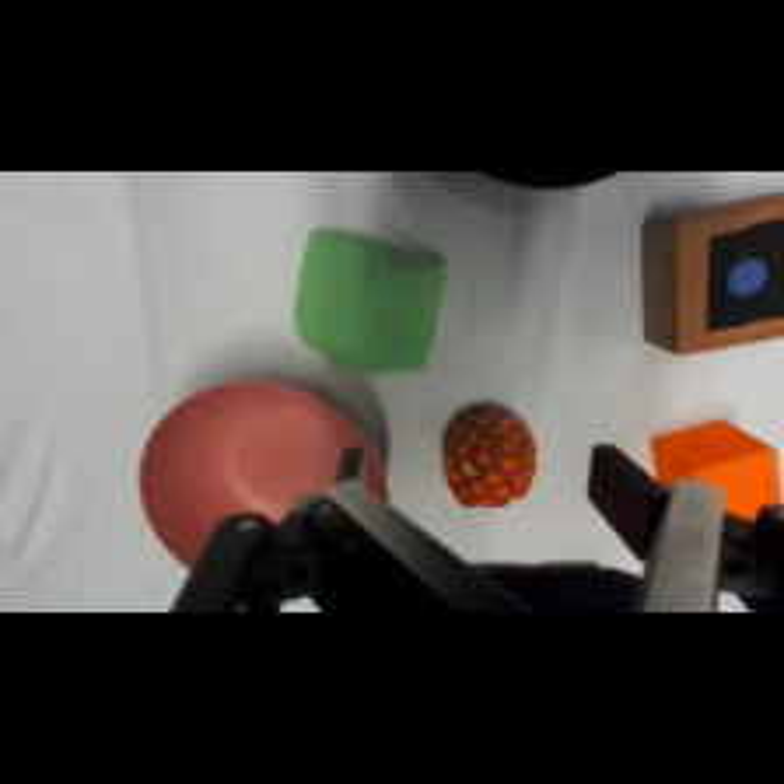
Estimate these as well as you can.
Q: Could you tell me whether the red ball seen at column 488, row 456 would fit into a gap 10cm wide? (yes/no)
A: yes
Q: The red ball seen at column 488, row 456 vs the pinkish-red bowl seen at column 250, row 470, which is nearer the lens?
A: the red ball
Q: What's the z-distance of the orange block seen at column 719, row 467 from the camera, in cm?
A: 29.7cm
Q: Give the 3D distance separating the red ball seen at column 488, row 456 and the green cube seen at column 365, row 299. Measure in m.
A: 0.138m
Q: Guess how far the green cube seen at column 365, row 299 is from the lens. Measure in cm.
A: 26.9cm
